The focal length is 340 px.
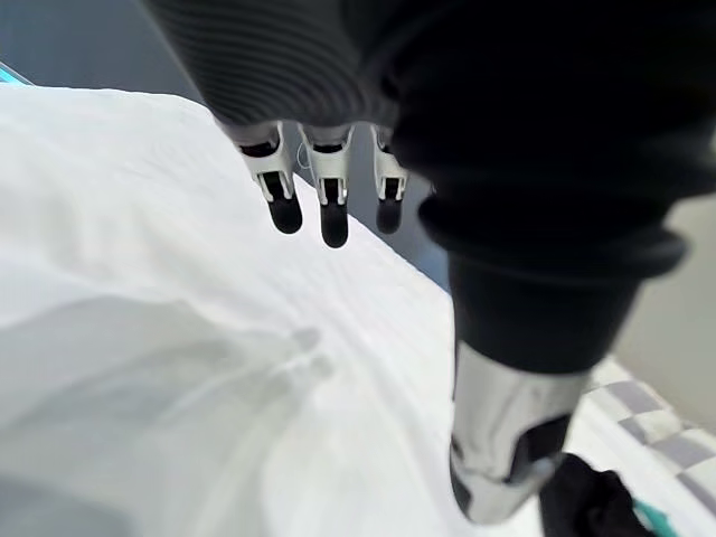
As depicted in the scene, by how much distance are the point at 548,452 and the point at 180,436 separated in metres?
0.129

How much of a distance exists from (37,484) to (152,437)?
0.033 meters

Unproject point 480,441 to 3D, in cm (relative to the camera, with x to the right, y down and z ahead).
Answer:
(2.2, 3.2, 6.6)

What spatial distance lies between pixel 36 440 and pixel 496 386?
146 millimetres

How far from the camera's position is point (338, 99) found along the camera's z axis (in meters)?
0.067

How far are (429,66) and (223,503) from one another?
0.476ft

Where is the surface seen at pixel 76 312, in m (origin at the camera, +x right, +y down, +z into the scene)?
(-0.130, 0.015, 0.151)

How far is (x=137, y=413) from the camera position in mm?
131

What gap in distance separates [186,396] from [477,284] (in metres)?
0.138

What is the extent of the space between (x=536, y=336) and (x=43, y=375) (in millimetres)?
168

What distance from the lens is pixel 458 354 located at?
0.070 meters

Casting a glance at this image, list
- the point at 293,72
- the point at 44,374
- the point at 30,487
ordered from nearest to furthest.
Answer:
the point at 293,72 < the point at 30,487 < the point at 44,374

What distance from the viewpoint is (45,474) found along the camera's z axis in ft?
0.346

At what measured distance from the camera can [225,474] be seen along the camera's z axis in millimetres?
128

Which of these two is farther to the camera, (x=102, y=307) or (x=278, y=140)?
(x=102, y=307)

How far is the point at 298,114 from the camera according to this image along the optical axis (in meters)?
0.074

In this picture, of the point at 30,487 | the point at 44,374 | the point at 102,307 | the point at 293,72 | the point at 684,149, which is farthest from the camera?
the point at 102,307

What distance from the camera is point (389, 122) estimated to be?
68 mm

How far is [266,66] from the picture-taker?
63 mm

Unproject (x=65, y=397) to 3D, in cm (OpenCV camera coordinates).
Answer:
(-11.2, 4.4, 12.4)

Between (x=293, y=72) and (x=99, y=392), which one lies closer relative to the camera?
(x=293, y=72)

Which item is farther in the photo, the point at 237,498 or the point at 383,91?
the point at 237,498

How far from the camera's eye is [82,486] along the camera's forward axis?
10.8 centimetres
